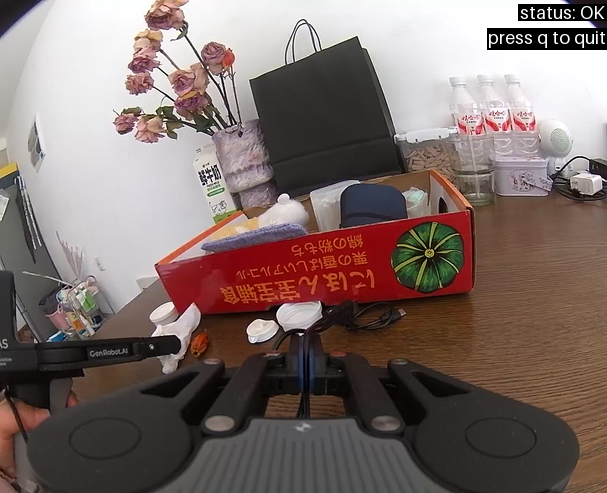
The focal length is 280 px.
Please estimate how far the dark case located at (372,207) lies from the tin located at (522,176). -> 32.4 cm
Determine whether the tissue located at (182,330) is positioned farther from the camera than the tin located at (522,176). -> No
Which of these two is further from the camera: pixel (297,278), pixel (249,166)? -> Pixel (249,166)
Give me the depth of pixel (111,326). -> 39.9 cm
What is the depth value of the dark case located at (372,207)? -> 27.5 cm
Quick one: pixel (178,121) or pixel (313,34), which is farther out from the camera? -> Pixel (178,121)
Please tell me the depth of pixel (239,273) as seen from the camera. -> 26.1 cm
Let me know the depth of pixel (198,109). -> 48.1 cm
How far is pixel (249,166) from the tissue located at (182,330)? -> 42.3 cm
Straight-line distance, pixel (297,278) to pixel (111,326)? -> 37.0 cm
